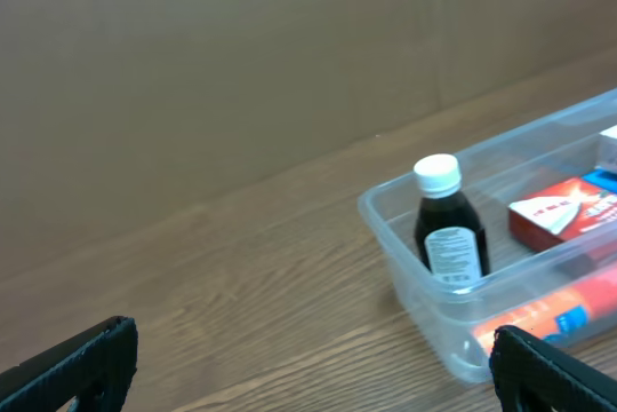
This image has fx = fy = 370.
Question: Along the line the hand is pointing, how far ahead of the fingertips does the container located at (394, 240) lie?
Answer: 131 mm

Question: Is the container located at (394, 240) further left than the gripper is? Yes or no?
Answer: no

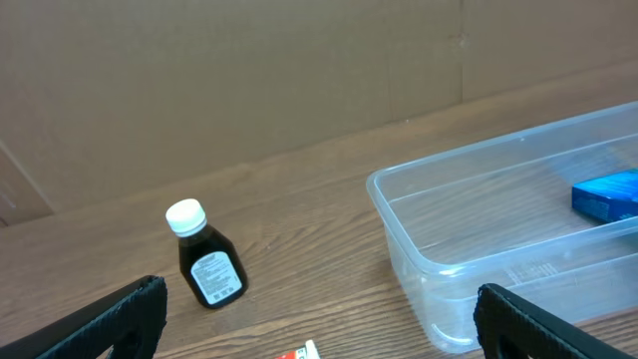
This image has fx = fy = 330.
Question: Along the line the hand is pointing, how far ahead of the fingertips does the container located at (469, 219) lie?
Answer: 225 mm

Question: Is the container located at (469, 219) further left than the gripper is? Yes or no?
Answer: no

